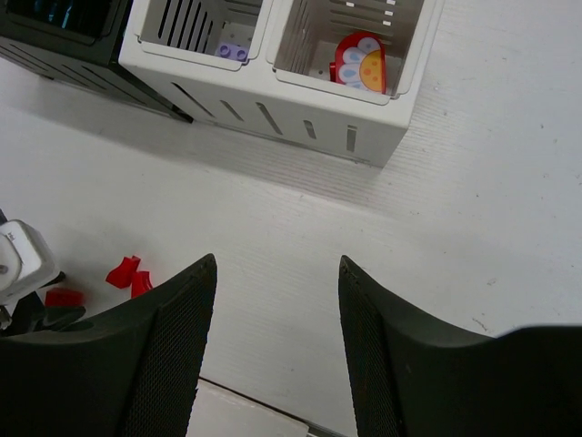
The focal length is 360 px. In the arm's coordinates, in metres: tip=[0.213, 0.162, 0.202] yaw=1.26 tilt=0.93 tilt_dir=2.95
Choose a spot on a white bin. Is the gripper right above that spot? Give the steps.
White bin: pixel (277, 95)
Going straight down, the gripper lands at: (318, 248)
Offset right in the picture ≈ -0.012 m
Offset up in the picture ≈ 0.095 m
Picture right, in the arm's axes = (cos(yaw), sin(yaw)) = (cos(1.26), sin(1.26)) = (0.306, 0.952)
Picture up, in the arm's axes = (-sin(yaw), cos(yaw)) = (-0.952, 0.306)
Move = offset right × picture right + offset up × picture up = -0.012 × (0.306, 0.952) + 0.095 × (-0.952, 0.306) = (-0.094, 0.018) m
Target = tip + move = (0.213, 0.162) + (-0.094, 0.018) = (0.119, 0.180) m
Length of the move = √((-0.094)² + 0.018²) = 0.096 m
Lined up (within 0.02 m)? 0.096 ≥ 0.02, so no
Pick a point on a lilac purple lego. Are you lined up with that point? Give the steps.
Lilac purple lego: pixel (227, 50)
Going straight down, the gripper lands at: (318, 248)
Offset right in the picture ≈ -0.072 m
Offset up in the picture ≈ 0.168 m
Picture right, in the arm's axes = (cos(yaw), sin(yaw)) = (cos(1.26), sin(1.26)) = (0.306, 0.952)
Picture up, in the arm's axes = (-sin(yaw), cos(yaw)) = (-0.952, 0.306)
Move = offset right × picture right + offset up × picture up = -0.072 × (0.306, 0.952) + 0.168 × (-0.952, 0.306) = (-0.182, -0.017) m
Target = tip + move = (0.213, 0.162) + (-0.182, -0.017) = (0.031, 0.145) m
Length of the move = √((-0.182)² + (-0.017)²) = 0.183 m
Lined up (within 0.02 m)? 0.183 ≥ 0.02, so no
